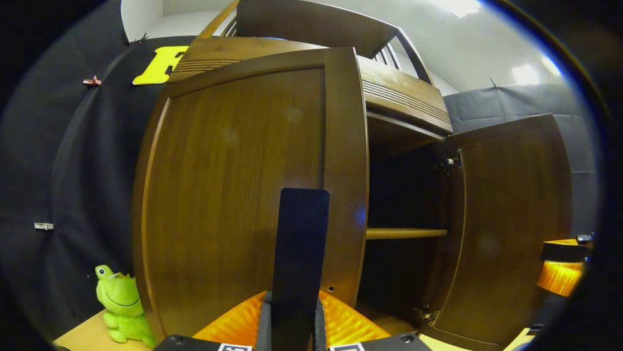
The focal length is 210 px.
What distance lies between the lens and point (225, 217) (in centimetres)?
16.1

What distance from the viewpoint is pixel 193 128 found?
19.2 cm

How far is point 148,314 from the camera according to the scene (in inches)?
6.06

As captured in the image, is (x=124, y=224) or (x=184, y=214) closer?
(x=184, y=214)

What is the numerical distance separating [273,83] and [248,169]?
3.99 inches

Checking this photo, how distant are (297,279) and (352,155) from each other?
103mm

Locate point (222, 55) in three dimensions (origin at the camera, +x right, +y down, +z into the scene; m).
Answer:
(-0.142, -0.240, 0.272)

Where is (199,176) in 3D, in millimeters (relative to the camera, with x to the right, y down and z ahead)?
(-107, -1, 176)

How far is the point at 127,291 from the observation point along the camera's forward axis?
0.218 metres

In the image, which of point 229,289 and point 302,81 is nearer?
point 229,289

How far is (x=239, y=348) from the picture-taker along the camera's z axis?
50 millimetres

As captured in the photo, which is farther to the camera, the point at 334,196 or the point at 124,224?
the point at 124,224

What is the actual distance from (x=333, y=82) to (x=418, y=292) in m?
0.506

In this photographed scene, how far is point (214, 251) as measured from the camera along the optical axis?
0.156m

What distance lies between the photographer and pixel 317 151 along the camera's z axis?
0.159 meters

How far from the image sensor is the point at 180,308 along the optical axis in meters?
0.150

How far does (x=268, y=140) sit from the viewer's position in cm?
16.8

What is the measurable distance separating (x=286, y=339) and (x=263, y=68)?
26.9 centimetres

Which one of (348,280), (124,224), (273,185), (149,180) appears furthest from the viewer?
(124,224)

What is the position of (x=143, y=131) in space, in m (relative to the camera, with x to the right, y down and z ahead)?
(-0.609, -0.209, 0.560)

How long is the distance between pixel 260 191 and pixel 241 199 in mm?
18

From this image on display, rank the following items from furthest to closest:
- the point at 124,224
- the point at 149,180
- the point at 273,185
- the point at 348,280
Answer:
the point at 124,224, the point at 149,180, the point at 273,185, the point at 348,280

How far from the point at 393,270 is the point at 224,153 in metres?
0.538
